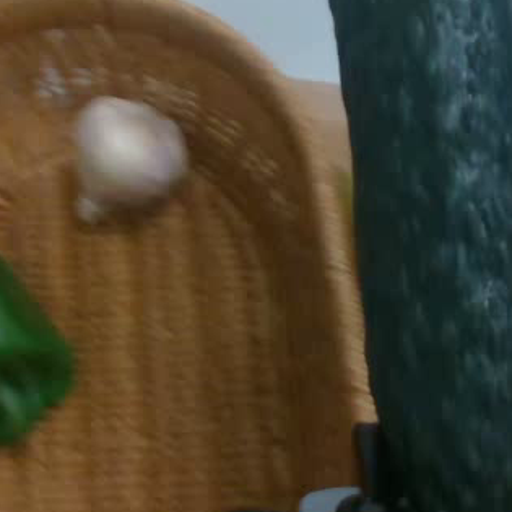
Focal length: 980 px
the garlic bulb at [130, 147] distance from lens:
17.3 in.
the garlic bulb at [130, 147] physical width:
1.9 in.
